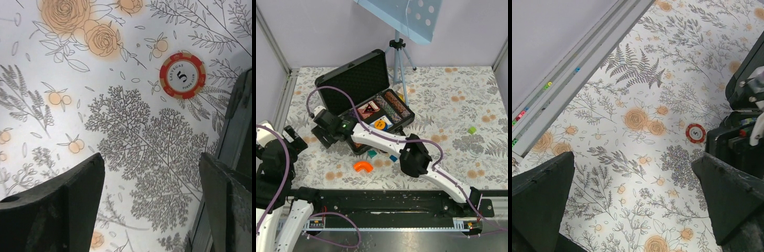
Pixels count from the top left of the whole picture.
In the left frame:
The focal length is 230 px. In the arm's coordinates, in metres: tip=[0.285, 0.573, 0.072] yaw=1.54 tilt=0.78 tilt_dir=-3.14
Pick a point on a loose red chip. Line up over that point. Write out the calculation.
Loose red chip: pixel (183, 74)
Spot straight below the gripper: (154, 142)
Offset right in the image ~ 0.024 m
Offset up in the image ~ 0.061 m
Image right, in the arm's axes = (cos(yaw), sin(yaw)) = (cos(1.54), sin(1.54)) = (0.031, 1.000)
Image up, in the arm's axes = (-sin(yaw), cos(yaw)) = (-1.000, 0.031)
Move = offset right * image right + offset up * image up = 0.024 * (0.031, 1.000) + 0.061 * (-1.000, 0.031) = (-0.060, 0.026) m
Target = tip + move = (0.285, 0.573) + (-0.060, 0.026) = (0.225, 0.599) m
Distance to move = sqrt((-0.060)**2 + 0.026**2) = 0.065 m
Lined up already (within 0.02 m)? 0.065 >= 0.02, so no
